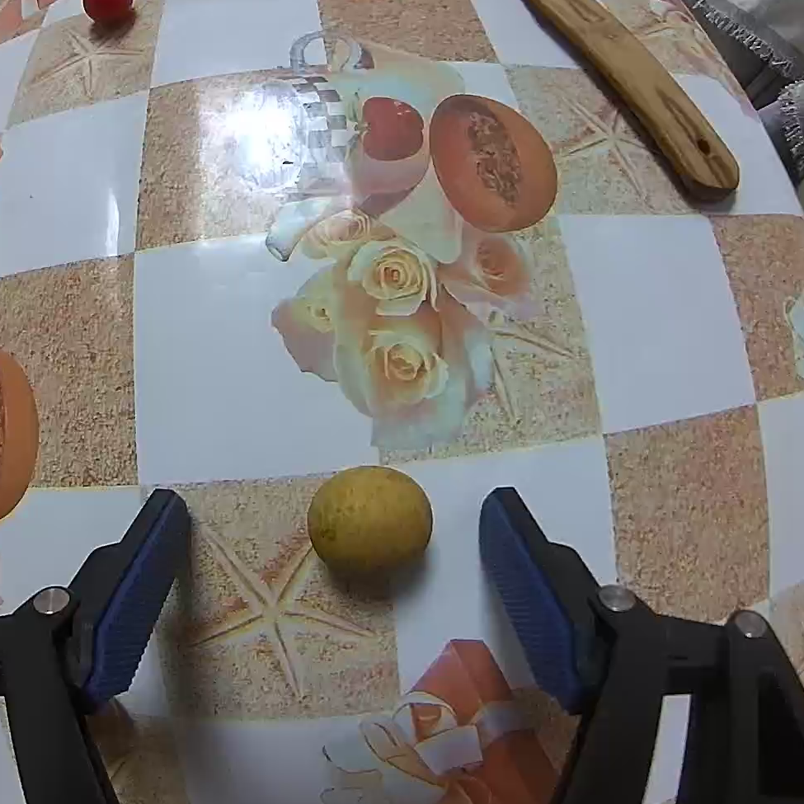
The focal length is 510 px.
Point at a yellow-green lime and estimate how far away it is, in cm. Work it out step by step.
Location: (369, 522)
Edge pixels: (307, 520), (431, 520)
Size in the image = 431 - 307 = 124 px
Real size ≈ 2.6 cm
Distance = focal length · real size / size in the image = 510 · 2.6 / 124 = 10.7 cm
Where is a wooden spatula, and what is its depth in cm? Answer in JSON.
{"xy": [584, 28], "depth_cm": 14.4}
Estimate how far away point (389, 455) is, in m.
0.12
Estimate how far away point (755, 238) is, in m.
0.13
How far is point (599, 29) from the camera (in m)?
0.14
